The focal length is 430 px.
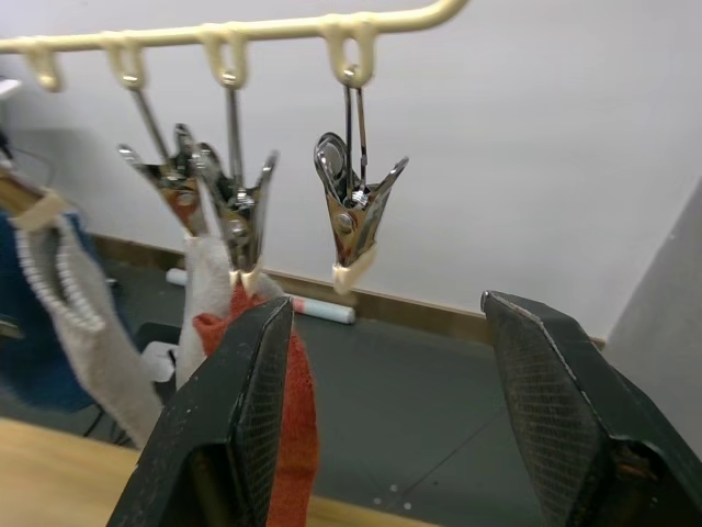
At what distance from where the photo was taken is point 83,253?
226 mm

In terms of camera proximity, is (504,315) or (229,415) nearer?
(229,415)

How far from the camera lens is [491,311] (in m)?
0.103

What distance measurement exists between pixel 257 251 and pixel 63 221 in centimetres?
10.8

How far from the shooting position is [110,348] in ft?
0.751

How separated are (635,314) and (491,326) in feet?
3.442

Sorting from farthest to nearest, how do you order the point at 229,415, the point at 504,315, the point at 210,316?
the point at 210,316 → the point at 504,315 → the point at 229,415

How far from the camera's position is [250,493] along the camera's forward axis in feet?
0.211

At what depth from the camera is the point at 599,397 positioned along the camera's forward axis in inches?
2.48

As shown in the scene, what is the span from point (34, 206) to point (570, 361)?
0.235m

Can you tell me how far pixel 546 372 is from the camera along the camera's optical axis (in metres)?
0.073

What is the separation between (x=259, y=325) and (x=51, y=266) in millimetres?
183

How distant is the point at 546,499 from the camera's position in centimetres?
7.2

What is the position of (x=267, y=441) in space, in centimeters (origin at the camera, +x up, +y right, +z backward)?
(-3.1, -1.5, -7.3)

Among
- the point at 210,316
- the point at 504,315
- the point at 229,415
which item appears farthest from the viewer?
the point at 210,316

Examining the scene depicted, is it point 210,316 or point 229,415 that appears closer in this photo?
point 229,415

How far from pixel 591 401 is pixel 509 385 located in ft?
0.097

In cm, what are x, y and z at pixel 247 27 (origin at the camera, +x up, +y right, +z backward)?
(8.4, -3.8, -15.2)

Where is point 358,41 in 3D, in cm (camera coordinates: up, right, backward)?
(7.9, 0.2, -15.1)

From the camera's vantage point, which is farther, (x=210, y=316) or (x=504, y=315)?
(x=210, y=316)

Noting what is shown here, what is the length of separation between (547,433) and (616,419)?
15 millimetres

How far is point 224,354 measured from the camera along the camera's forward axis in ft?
0.242

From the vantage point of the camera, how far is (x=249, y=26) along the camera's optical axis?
0.152 m
